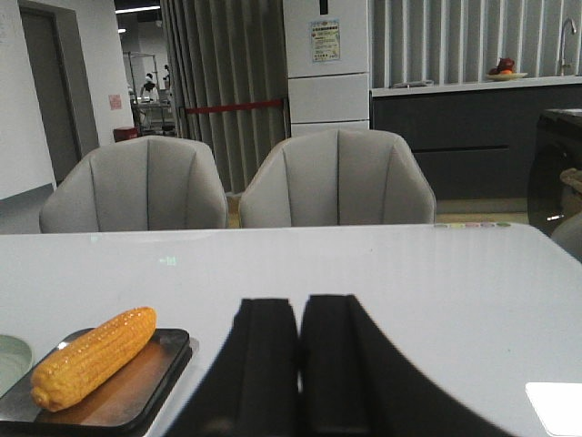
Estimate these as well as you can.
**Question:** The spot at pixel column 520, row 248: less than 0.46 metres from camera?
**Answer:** nope

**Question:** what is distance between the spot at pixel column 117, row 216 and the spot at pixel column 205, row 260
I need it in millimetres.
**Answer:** about 582 millimetres

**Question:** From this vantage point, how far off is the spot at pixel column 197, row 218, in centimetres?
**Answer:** about 118.5 centimetres

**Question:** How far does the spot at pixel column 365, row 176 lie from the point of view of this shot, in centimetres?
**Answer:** about 116.8 centimetres

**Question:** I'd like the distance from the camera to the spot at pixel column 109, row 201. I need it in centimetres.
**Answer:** about 124.5 centimetres

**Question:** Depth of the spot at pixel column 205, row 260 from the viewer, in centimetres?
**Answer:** about 77.7 centimetres

